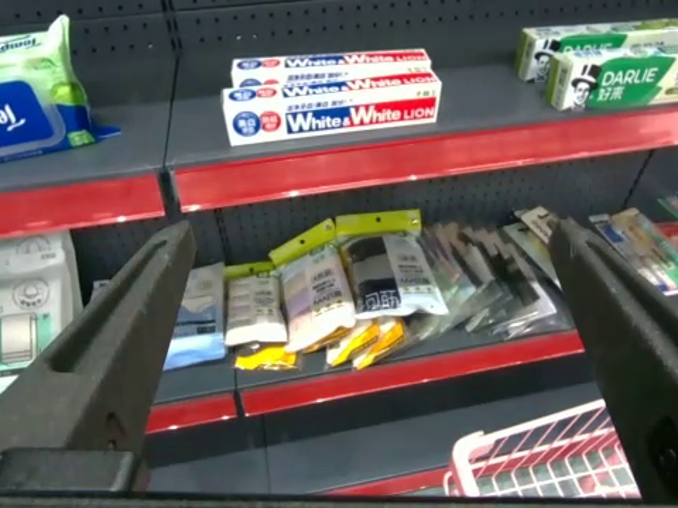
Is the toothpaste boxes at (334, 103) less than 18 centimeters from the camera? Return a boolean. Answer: False
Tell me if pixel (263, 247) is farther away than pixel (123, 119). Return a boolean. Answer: True
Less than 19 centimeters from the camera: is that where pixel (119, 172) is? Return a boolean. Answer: False
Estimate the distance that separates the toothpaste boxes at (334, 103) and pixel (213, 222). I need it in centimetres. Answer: Around 45.0 centimeters
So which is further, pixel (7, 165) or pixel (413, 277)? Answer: Pixel (413, 277)
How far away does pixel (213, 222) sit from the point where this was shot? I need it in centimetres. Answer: Around 81.9 centimeters
